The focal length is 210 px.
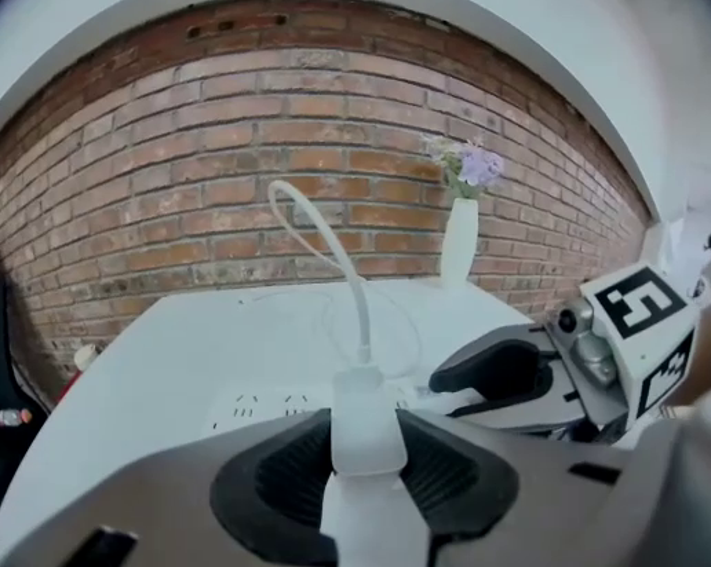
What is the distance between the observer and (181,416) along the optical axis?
5.94 inches

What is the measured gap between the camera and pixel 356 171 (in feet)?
1.432

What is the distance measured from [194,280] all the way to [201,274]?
2.5 cm

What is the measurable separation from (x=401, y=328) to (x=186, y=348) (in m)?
0.334

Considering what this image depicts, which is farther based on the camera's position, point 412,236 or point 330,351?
point 412,236

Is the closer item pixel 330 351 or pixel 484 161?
pixel 330 351

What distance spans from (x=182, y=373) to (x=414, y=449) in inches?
11.11

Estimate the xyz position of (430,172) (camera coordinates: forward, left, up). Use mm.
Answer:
(467, -179, 274)

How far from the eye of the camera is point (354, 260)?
0.504 metres

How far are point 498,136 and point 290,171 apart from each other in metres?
0.566

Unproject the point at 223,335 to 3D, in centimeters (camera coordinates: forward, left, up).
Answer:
(29.1, 20.7, -7.7)

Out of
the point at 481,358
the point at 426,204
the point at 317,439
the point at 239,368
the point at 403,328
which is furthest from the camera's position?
the point at 426,204

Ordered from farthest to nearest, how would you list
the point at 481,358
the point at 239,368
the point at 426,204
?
the point at 426,204 → the point at 239,368 → the point at 481,358

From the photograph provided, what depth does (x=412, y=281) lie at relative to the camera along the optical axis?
533 mm

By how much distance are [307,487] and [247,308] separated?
358 millimetres

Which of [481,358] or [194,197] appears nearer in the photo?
[481,358]

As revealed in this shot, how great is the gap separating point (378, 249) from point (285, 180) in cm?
26.0

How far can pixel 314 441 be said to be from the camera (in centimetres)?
8.1

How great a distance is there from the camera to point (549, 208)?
579 mm

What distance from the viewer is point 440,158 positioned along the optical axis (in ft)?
1.290

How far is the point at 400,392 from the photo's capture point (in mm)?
169

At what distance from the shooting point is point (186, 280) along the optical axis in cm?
43.0

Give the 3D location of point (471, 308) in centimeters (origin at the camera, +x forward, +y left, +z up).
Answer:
(39.4, -24.2, -4.9)
